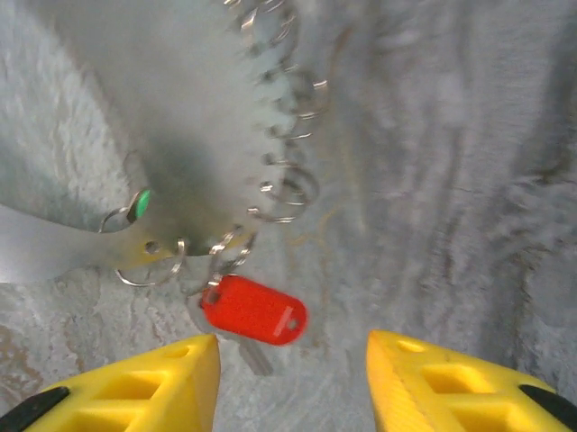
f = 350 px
Any idea how wide the red key is? Measure in centimetres. around 2.2 cm
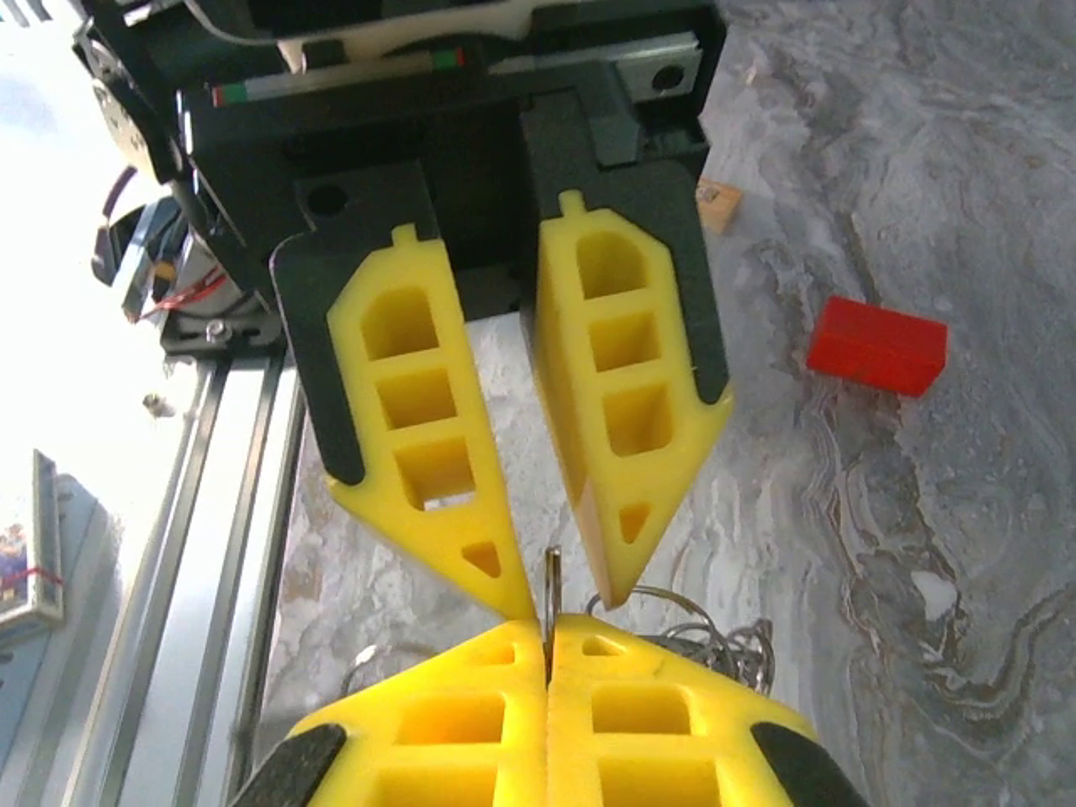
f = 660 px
Any idea how wide the block located at (871, 345) is? Measure in centimetres. around 4.0 cm
